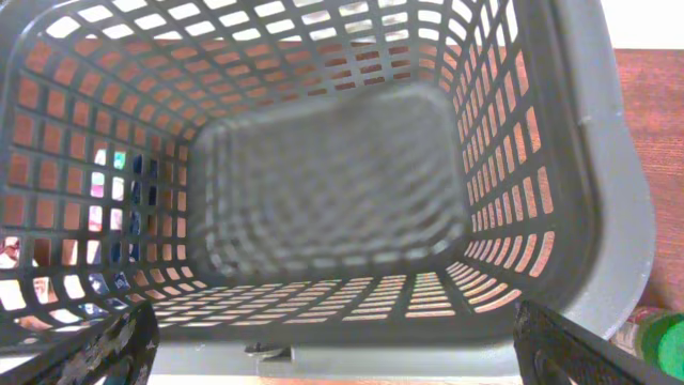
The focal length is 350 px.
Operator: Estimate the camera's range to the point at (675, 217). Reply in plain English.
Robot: The camera is separated from the point at (675, 217) by 14.3 inches.
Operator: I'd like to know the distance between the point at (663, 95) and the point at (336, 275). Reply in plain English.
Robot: The 3D distance between the point at (663, 95) and the point at (336, 275) comes to 16.8 inches.
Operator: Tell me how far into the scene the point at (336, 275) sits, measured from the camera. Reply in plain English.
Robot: The point at (336, 275) lies at roughly 16.3 inches from the camera.
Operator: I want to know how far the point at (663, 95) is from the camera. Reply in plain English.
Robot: The point at (663, 95) lies at roughly 15.3 inches from the camera.
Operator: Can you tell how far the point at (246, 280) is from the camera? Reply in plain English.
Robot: Judging by eye, the point at (246, 280) is 17.3 inches from the camera.
